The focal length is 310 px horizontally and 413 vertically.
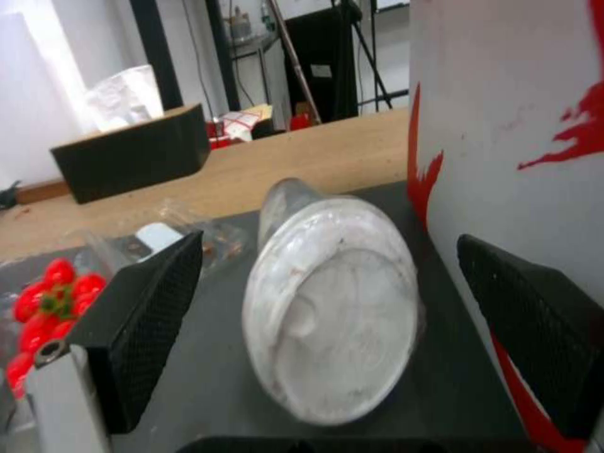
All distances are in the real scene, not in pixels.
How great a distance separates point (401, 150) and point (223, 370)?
332 millimetres

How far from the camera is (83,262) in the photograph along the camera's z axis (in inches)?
13.71

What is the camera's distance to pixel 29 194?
601mm

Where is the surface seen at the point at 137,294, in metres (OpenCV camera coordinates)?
(-0.046, 0.015, 0.083)

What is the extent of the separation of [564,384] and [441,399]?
0.331 feet

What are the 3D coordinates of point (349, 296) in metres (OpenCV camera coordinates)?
(0.021, 0.024, 0.136)

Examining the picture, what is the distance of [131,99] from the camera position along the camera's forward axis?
531mm

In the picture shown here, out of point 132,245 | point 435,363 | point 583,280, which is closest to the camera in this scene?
point 583,280

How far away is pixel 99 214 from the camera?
488mm

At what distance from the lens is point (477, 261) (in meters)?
0.108

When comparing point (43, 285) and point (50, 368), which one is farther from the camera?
point (43, 285)

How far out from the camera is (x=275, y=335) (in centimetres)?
13.2

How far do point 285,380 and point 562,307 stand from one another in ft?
0.340

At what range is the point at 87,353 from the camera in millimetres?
69

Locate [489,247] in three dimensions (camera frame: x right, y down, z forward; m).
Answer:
(0.065, 0.006, 0.104)

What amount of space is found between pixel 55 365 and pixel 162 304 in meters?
0.027

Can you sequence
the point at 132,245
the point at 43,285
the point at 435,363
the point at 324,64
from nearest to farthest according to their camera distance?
the point at 435,363, the point at 43,285, the point at 132,245, the point at 324,64

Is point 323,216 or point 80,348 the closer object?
point 80,348

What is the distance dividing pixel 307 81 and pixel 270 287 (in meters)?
2.372

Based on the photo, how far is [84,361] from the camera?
0.223ft

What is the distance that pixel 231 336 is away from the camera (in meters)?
0.240

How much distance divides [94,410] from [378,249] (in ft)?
0.349

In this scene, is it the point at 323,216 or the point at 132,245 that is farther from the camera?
the point at 132,245
